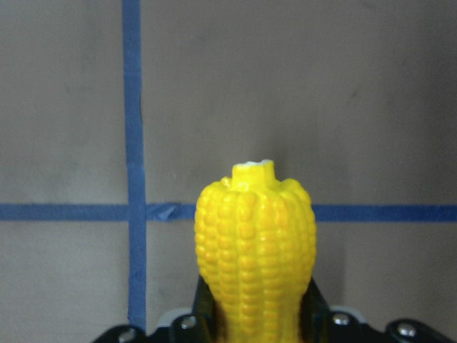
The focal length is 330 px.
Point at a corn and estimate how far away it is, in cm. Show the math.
Pixel: (255, 226)
Edges: (196, 251), (315, 251)
Size in the image = 315 - 196 = 119 px
True size ≈ 4.9 cm
Distance from the camera = focal length × true size / size in the image = 330 × 4.9 / 119 = 13.6 cm
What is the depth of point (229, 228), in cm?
12.8
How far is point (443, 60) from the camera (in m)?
0.182
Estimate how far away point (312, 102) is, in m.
0.184
